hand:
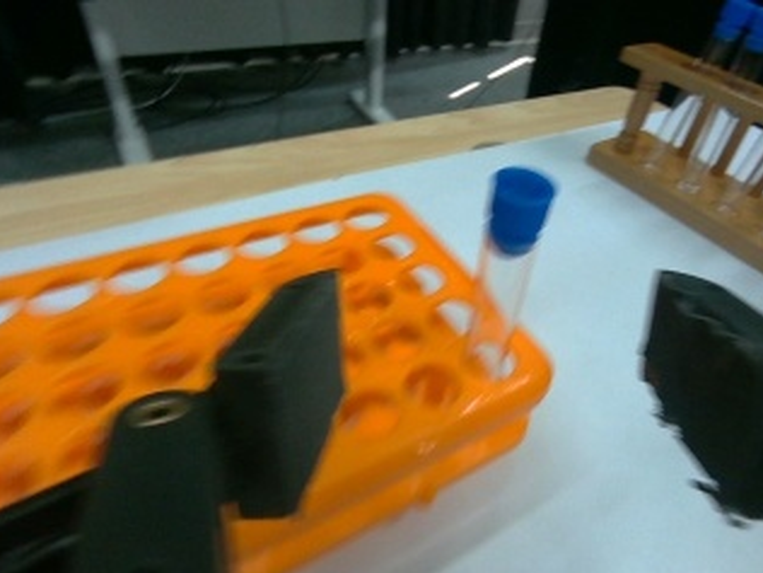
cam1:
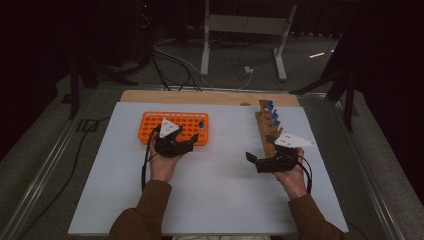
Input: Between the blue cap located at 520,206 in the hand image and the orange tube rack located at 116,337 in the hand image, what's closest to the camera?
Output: the blue cap
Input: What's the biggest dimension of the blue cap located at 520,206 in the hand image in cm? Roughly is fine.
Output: 2 centimetres
